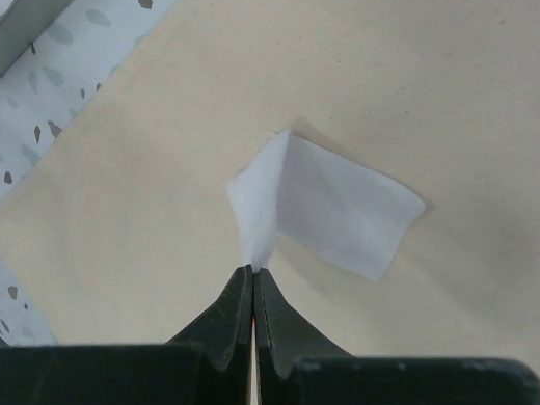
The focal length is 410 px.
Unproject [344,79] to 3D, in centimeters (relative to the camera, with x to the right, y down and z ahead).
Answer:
(2.9, -4.8, 16.2)

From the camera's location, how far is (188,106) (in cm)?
19.9

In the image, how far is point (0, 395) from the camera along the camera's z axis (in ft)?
0.099

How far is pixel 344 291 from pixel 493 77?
10.9 cm

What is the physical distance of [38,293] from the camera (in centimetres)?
32.9

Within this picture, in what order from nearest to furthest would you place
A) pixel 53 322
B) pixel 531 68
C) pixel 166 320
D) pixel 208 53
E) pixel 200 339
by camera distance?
pixel 200 339 < pixel 531 68 < pixel 208 53 < pixel 166 320 < pixel 53 322

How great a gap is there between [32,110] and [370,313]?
9.33 inches

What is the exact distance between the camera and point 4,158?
0.290m

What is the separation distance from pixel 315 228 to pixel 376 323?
0.055 m

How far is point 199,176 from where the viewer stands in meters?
0.211

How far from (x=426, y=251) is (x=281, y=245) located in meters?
0.067

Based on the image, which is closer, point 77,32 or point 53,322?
point 77,32

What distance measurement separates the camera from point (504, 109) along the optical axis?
0.142 metres

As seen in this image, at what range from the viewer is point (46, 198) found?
0.275m

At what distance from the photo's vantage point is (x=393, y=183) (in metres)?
0.167

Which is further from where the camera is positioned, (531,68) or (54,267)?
(54,267)

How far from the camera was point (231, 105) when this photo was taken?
0.618 ft

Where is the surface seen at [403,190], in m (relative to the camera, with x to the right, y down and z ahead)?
(0.054, -0.005, 0.167)

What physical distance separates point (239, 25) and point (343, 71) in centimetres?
4.9

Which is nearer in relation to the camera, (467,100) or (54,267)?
(467,100)

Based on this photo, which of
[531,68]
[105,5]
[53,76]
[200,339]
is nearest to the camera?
[200,339]

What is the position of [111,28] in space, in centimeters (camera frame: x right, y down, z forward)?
(-8.0, -8.8, 20.8)
